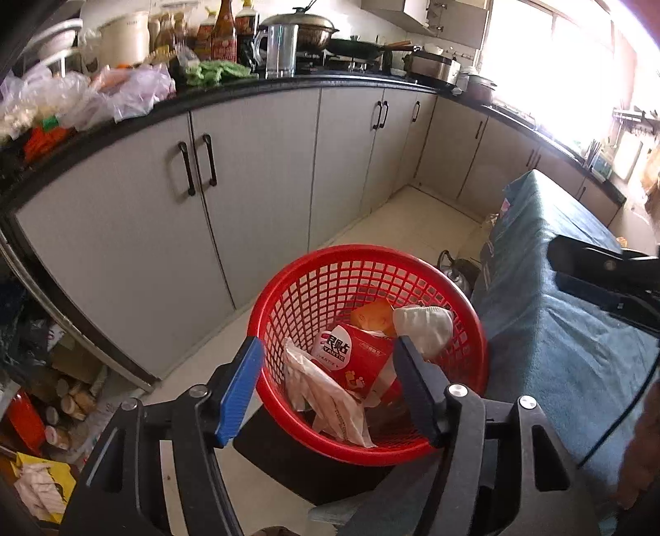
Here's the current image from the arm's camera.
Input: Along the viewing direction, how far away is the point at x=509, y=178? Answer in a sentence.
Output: The camera is 1222 millimetres from the point at x=509, y=178.
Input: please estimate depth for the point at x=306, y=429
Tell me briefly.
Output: 142 millimetres or so.
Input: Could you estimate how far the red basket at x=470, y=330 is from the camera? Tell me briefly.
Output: Approximately 210 millimetres.
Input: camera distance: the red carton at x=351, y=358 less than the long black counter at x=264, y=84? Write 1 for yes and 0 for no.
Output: 1
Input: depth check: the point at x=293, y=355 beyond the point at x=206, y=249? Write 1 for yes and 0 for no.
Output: 0
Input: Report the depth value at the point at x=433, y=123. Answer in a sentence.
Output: It's roughly 1353 millimetres from the lens.
